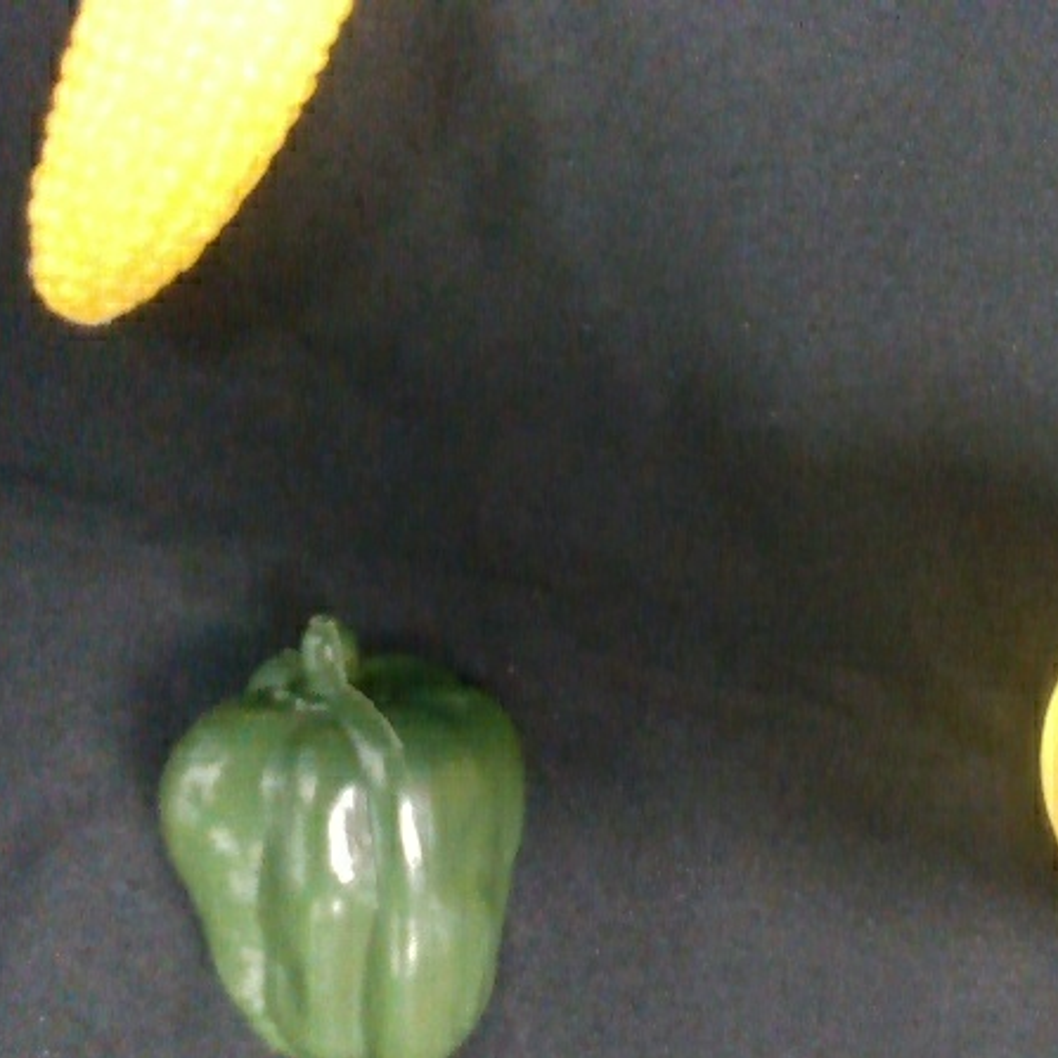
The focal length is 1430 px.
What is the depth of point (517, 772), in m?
0.206
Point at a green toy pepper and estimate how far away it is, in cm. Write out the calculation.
Position in the image: (342, 805)
Edges: (293, 1055), (372, 658)
Span in pixels = √((372 - 293)² + (1055 - 658)²) = 405 px
Actual span ≈ 5.6 cm
Distance = focal length · actual span / span in pixels = 1430 · 5.6 / 405 = 19.8 cm
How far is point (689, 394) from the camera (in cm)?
23.0
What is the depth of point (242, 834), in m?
0.192
